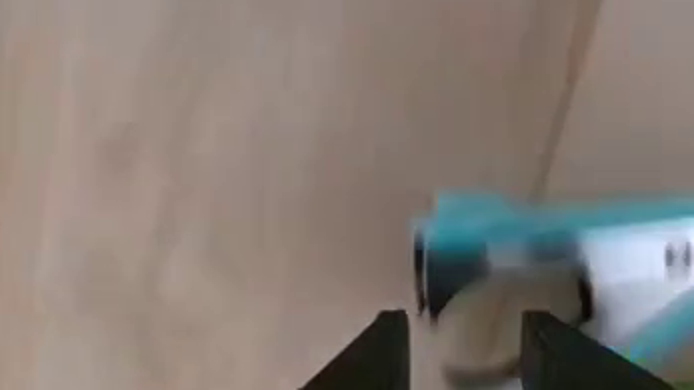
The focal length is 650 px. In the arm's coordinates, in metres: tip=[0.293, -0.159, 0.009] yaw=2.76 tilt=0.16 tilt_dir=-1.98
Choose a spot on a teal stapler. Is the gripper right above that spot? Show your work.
Teal stapler: at (579, 275)
Spot straight below the gripper: (464, 320)
Gap right in the image ≈ 0.020 m
Gap up in the image ≈ 0.010 m
Image right, in the arm's axes = (cos(yaw), sin(yaw)) = (cos(2.76), sin(2.76)) = (-0.928, 0.372)
Image up, in the arm's axes = (-sin(yaw), cos(yaw)) = (-0.372, -0.928)
Move = gap right * image right + gap up * image up = 0.020 * (-0.928, 0.372) + 0.010 * (-0.372, -0.928) = (-0.022, -0.002) m
New position = tip + move = (0.293, -0.159) + (-0.022, -0.002) = (0.271, -0.161) m
Length of the move = sqrt((-0.022)^2 + (-0.002)^2) = 0.022 m
Lined up (within 0.02 m)? 0.022 >= 0.02, so no
